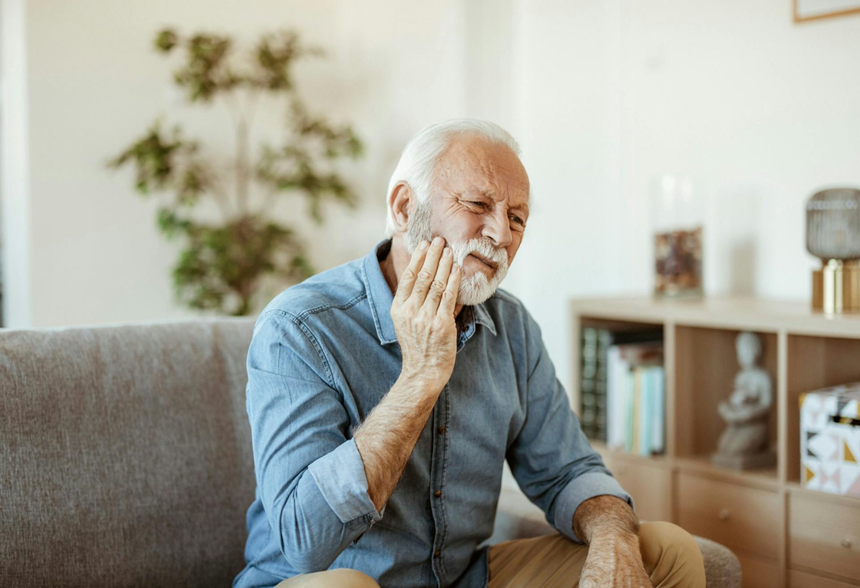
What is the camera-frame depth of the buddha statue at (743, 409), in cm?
194.4
